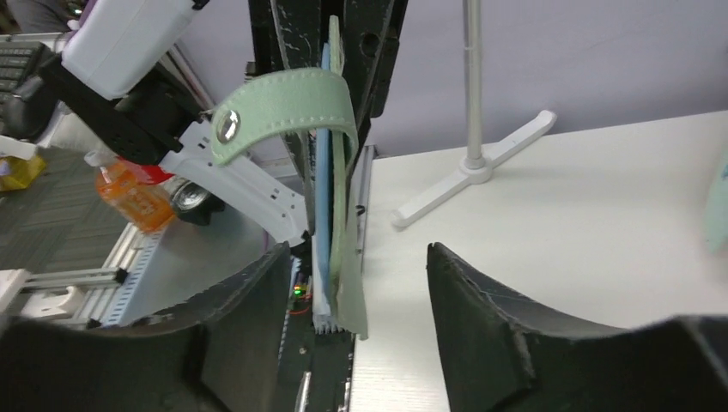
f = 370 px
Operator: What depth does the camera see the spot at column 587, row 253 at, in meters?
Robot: 0.533 m.
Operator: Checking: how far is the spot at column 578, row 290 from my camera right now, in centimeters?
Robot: 50.5 cm.
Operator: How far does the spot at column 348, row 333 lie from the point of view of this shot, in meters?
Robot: 0.550 m.
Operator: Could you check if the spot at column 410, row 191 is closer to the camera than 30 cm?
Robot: No.
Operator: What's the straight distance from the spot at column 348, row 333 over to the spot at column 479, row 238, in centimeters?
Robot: 25.5 cm.
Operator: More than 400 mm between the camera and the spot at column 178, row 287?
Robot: Yes.
